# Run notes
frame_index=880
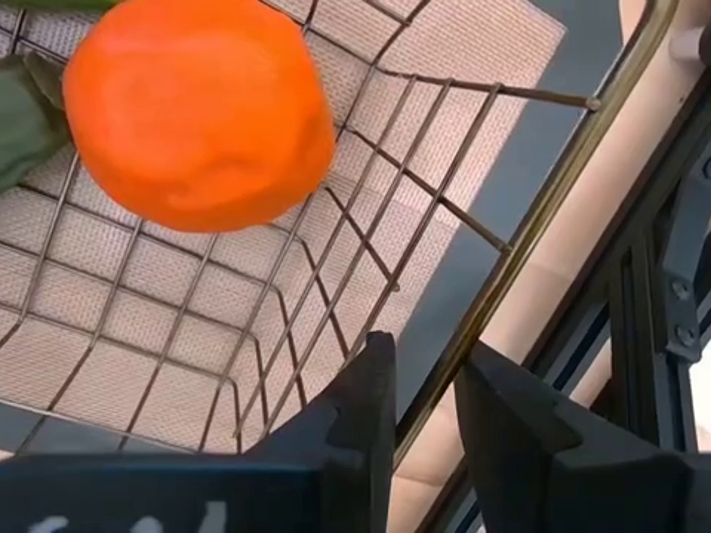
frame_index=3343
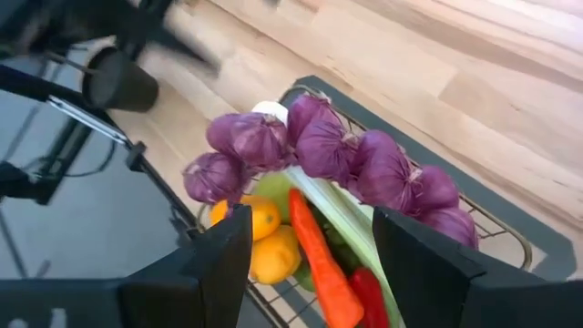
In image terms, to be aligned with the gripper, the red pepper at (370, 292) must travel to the left.
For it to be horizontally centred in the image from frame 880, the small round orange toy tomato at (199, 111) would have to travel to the right.
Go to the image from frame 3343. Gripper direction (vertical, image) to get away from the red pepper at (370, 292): up.
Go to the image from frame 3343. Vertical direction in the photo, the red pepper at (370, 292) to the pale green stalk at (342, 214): up.
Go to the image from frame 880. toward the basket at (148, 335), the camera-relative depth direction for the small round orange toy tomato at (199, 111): farther
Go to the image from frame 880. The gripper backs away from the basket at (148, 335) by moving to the right.
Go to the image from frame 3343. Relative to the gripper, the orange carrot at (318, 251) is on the right.
